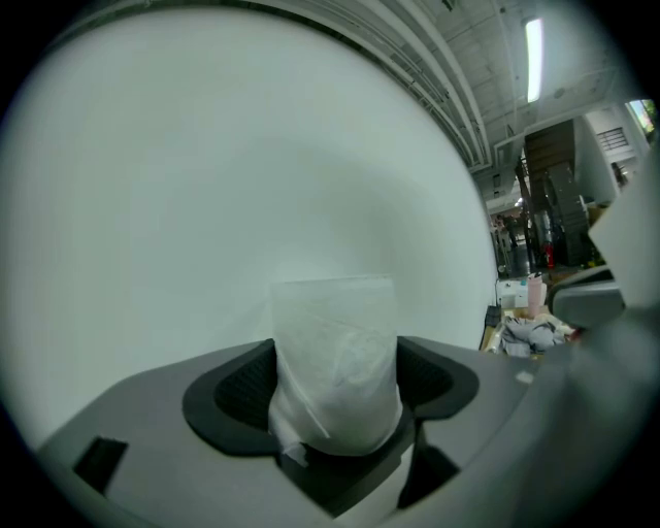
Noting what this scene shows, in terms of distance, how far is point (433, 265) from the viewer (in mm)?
300

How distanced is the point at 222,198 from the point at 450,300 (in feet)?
1.551

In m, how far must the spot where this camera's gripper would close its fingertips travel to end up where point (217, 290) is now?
0.104

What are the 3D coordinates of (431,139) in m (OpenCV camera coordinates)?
(0.453, -0.565, 0.523)

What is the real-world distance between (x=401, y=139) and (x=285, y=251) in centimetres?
43.9

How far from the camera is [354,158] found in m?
0.217

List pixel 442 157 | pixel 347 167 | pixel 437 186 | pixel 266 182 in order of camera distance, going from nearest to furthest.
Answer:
pixel 266 182 → pixel 347 167 → pixel 437 186 → pixel 442 157

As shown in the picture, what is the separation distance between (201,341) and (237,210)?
0.114 meters

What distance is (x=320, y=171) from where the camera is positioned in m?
0.177

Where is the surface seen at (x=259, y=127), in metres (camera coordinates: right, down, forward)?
(-0.086, -0.163, 0.140)

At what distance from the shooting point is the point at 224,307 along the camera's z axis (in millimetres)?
107

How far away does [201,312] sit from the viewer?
9.7 cm

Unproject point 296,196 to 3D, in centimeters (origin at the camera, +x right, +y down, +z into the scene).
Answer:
(-3.8, -7.2, 15.6)

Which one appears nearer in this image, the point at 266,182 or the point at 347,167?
the point at 266,182

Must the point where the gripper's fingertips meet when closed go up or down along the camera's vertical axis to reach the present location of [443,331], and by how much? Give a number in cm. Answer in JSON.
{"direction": "down", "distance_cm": 10.6}

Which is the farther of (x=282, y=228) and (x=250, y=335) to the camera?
(x=282, y=228)

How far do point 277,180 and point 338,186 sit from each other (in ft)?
0.262

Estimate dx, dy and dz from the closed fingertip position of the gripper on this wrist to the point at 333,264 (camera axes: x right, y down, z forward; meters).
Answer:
(-0.006, -0.052, 0.059)

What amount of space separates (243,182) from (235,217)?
0.125ft

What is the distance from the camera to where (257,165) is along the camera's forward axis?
0.447 feet

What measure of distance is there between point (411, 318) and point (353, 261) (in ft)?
0.508

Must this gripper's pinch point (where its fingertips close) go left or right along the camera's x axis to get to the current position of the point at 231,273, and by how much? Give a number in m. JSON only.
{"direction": "left", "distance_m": 0.090}

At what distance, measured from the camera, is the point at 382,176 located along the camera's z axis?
0.247m

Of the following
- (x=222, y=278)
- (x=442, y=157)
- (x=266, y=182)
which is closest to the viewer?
(x=222, y=278)

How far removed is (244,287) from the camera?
11.9 cm

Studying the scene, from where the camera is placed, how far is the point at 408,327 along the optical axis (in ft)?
0.757

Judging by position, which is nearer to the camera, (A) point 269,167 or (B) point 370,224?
(A) point 269,167
